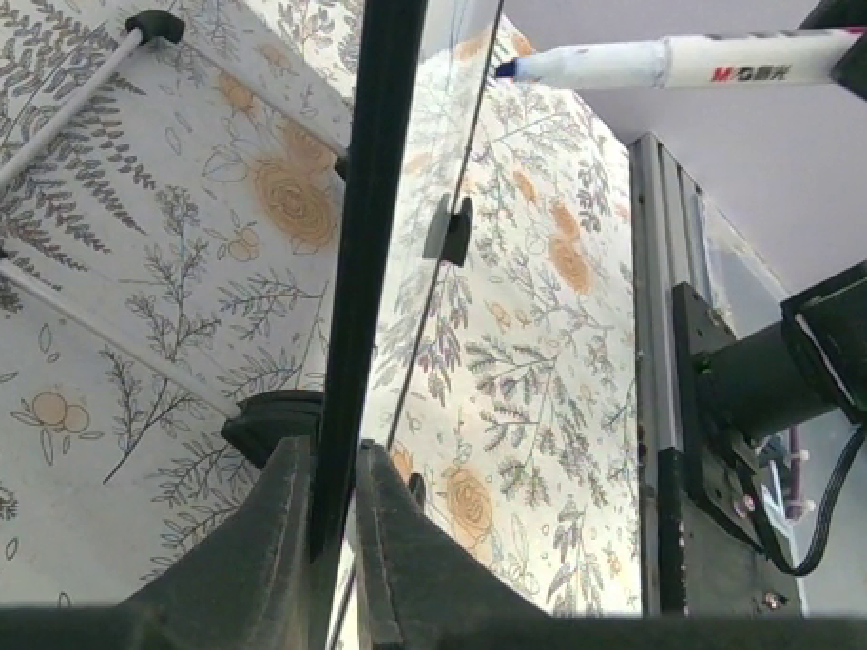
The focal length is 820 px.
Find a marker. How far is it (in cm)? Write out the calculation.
Pixel: (769, 59)
Edge pixels: (497, 72), (840, 55)
Size in the image = sqrt((840 - 497)^2 + (72 - 55)^2) = 343 px
Physical size ≈ 6.5 cm
Distance = focal length * physical size / size in the image = 820 * 6.5 / 343 = 15.5 cm
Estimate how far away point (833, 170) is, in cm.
73.2
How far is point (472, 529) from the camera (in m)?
0.321
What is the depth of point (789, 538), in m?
0.511
